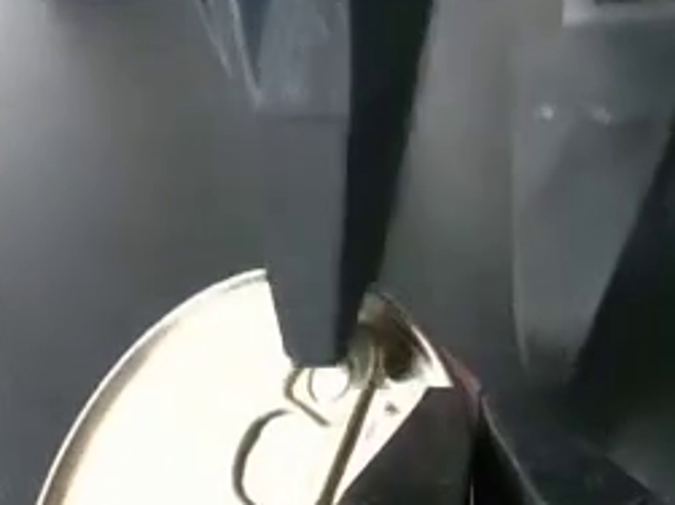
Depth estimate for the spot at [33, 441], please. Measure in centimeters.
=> Roughly 20.5 centimeters.
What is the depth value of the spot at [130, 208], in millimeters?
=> Roughly 246 millimeters.
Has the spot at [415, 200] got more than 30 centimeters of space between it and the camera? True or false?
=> False.
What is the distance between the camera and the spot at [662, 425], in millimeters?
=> Roughly 169 millimeters.
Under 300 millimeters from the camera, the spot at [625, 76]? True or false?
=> True.
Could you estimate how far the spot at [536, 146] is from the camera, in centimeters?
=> Roughly 16.9 centimeters.
